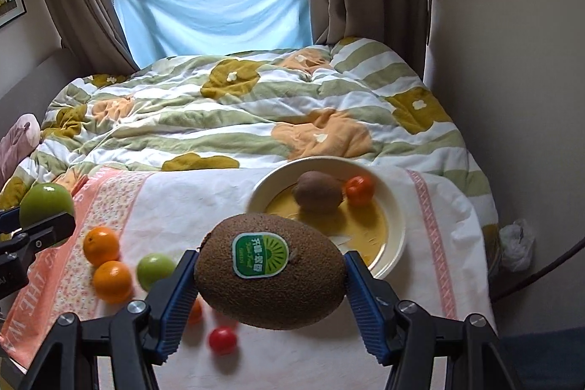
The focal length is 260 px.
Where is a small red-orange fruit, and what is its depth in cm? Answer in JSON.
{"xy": [359, 190], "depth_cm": 30.9}
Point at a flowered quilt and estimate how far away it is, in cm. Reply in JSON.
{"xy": [228, 112], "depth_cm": 82.2}
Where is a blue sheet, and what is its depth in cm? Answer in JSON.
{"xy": [211, 6], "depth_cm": 116.5}
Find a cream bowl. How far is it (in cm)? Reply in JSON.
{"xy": [394, 238], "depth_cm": 27.4}
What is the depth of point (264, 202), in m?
0.342
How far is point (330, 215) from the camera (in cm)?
32.7
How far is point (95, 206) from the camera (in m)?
0.402
